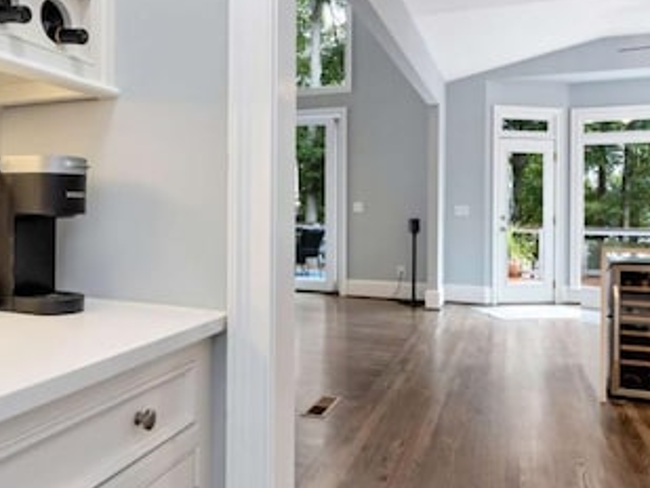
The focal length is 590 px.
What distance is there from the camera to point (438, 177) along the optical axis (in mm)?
7101

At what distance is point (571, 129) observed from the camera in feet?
24.4

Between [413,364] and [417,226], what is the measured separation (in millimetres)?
3138

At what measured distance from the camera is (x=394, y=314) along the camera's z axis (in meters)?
6.54

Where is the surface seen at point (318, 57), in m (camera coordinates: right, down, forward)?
(-0.11, -2.48, 7.75)

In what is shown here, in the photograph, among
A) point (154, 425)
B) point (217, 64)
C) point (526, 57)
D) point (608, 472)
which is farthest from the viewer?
point (526, 57)

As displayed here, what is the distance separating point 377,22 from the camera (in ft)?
12.9

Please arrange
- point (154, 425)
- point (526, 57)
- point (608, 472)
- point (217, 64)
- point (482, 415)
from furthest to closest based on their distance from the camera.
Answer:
point (526, 57), point (482, 415), point (608, 472), point (217, 64), point (154, 425)

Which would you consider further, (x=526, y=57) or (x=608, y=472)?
(x=526, y=57)

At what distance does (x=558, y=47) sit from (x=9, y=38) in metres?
6.70

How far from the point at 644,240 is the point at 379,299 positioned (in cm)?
302

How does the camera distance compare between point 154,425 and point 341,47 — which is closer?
point 154,425

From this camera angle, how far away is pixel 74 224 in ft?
4.43

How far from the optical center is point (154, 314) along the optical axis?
119 centimetres

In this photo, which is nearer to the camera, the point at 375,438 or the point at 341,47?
the point at 375,438

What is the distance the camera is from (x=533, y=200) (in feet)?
24.5

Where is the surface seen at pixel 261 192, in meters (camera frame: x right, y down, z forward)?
(-0.13, -0.11, 1.20)

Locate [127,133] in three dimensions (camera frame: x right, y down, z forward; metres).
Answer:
(-0.46, -0.25, 1.30)

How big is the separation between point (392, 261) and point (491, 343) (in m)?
2.48

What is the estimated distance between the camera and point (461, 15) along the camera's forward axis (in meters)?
4.73

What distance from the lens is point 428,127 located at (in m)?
7.22

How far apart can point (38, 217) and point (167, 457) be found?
56cm

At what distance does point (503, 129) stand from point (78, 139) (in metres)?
6.68
